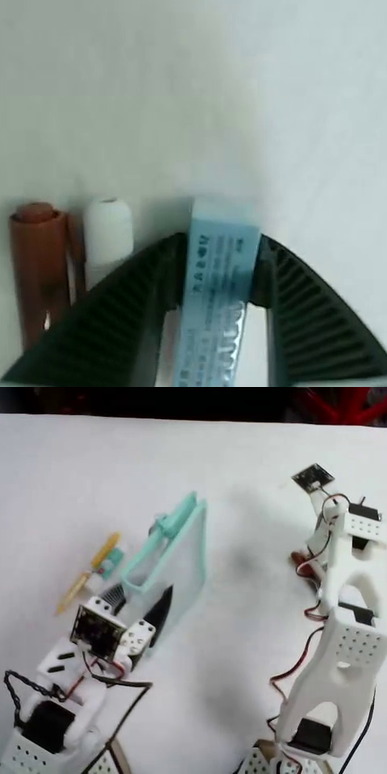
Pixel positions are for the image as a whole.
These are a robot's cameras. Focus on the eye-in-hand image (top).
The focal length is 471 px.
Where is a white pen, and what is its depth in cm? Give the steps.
Location: (106, 232)
Edge pixels: (85, 244), (134, 241)
Apparent size = √((134 - 85)² + (244 - 241)²) = 49 px
Physical size ≈ 1.4 cm
Distance from the camera = focal length · physical size / apparent size = 471 · 1.4 / 49 = 13.5 cm
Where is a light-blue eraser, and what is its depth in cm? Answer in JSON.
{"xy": [222, 305], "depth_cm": 12.8}
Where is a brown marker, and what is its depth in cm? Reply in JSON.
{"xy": [36, 269], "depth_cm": 13.2}
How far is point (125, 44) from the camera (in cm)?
12.4
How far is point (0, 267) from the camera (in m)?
0.137
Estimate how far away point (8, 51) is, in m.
0.120
